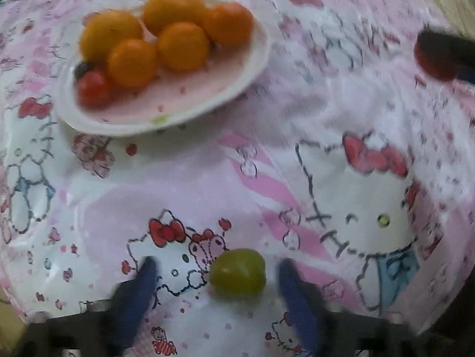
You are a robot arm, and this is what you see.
More than 20 millimetres wide: is that true of the green fruit at pixel (238, 272)?
Answer:
yes
